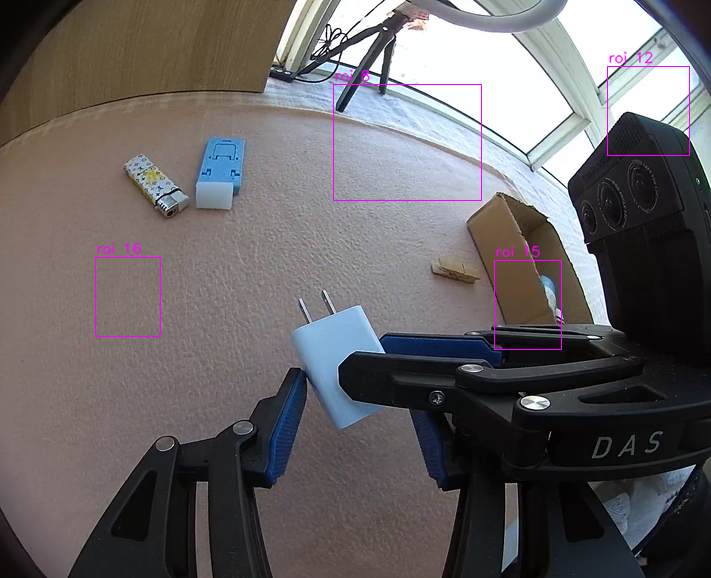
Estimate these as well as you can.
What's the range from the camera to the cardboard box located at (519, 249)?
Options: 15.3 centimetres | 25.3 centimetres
25.3 centimetres
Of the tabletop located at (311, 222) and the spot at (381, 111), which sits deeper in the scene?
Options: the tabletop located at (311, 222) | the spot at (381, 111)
the spot at (381, 111)
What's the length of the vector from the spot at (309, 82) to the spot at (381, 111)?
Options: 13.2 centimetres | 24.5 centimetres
13.2 centimetres
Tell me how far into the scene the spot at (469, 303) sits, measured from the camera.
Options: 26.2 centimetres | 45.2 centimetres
26.2 centimetres
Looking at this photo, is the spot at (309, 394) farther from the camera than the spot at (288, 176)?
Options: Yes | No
No
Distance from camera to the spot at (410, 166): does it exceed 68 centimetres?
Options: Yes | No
No
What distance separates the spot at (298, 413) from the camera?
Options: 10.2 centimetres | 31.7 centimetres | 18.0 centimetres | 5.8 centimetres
10.2 centimetres
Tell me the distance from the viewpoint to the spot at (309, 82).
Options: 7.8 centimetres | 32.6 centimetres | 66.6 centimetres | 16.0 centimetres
32.6 centimetres
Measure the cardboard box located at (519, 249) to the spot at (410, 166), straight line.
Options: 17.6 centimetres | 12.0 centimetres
17.6 centimetres
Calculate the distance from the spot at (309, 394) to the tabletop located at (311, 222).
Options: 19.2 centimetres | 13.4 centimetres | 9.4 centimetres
13.4 centimetres
